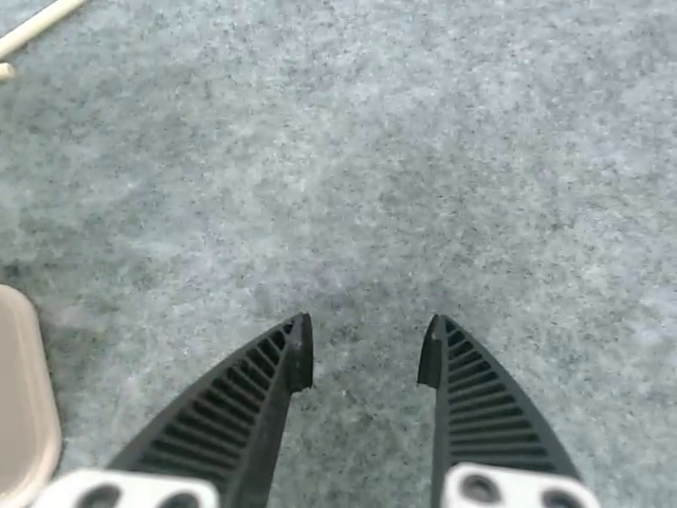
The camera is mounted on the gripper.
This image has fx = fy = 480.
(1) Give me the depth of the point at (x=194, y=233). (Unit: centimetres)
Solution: 17.1 cm
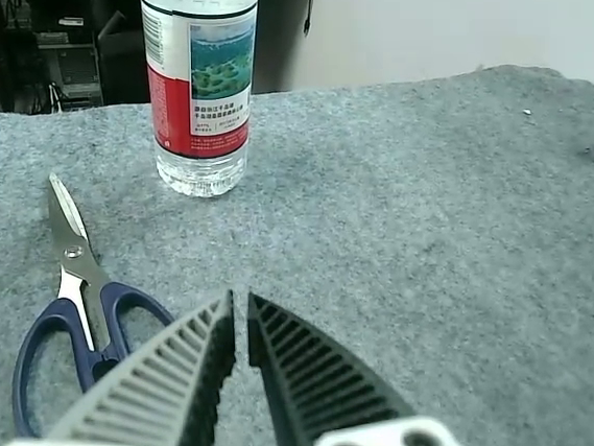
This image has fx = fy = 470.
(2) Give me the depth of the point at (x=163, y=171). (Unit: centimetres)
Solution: 23.2 cm
